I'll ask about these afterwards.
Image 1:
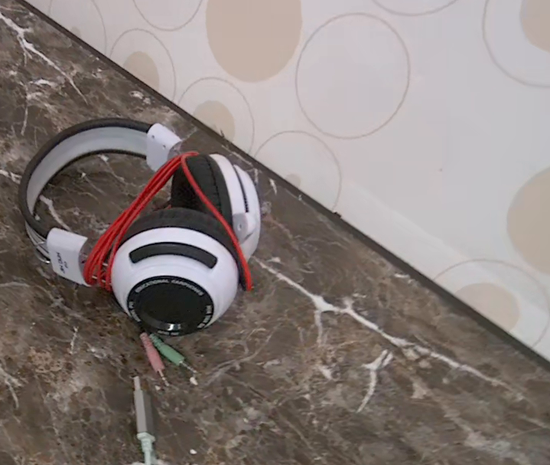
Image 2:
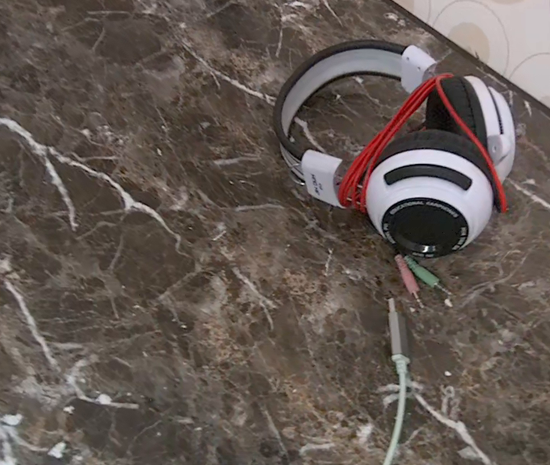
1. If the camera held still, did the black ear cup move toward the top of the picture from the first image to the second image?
yes
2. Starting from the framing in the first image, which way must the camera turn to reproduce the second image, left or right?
left
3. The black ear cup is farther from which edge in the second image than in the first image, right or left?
left
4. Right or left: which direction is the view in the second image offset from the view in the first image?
left
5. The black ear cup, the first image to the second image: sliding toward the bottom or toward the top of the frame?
toward the top
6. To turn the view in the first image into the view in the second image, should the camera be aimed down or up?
down
